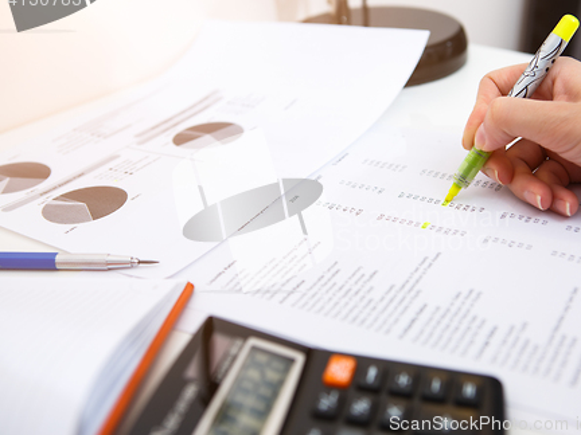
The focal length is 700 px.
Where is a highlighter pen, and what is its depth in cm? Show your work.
Pixel: (519, 91)
Edge pixels: (444, 206), (573, 16)
Span in the image = sqrt((573 - 444)**2 + (206 - 16)**2) = 230 px
Physical span ~ 12.3 cm
Depth = focal length * physical span / span in the image = 700 * 12.3 / 230 = 37.4 cm
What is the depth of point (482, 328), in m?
0.29
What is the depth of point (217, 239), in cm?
35.9
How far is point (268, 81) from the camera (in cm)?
51.7
